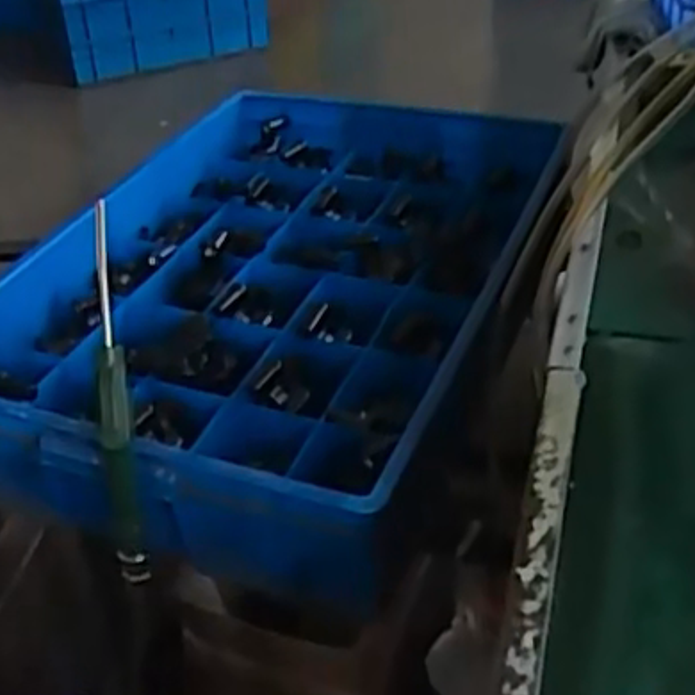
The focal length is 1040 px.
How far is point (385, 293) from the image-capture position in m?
0.94

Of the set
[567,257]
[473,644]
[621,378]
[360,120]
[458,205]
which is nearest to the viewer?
[621,378]

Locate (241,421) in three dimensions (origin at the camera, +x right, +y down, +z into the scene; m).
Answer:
(-0.083, 0.057, 0.819)

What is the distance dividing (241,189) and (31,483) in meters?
0.43

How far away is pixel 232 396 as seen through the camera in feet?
2.70

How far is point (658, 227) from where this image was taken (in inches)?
27.96

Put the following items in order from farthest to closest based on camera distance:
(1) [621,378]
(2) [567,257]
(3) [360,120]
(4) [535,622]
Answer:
(3) [360,120] > (2) [567,257] > (1) [621,378] > (4) [535,622]

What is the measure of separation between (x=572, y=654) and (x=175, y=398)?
46.6cm

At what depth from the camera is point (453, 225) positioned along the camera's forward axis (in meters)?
0.97

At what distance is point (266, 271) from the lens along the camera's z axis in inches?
38.68

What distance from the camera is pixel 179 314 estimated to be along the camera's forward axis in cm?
93.1

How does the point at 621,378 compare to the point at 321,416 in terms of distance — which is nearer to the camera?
the point at 621,378

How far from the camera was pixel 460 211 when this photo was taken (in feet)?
3.27

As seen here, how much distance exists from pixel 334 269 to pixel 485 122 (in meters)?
0.31

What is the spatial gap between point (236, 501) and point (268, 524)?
0.090 ft

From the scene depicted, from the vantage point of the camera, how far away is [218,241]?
3.309 ft

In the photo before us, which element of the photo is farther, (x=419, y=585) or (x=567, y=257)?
(x=419, y=585)

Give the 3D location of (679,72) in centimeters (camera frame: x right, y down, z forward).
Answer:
(26.0, -21.5, 80.4)

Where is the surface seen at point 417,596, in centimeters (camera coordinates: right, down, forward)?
(6.9, 24.2, 104.0)

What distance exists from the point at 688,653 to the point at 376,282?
1.799 ft

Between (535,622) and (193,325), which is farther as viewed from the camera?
(193,325)

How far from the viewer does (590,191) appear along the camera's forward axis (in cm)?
72.1

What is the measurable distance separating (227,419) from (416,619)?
0.36 m
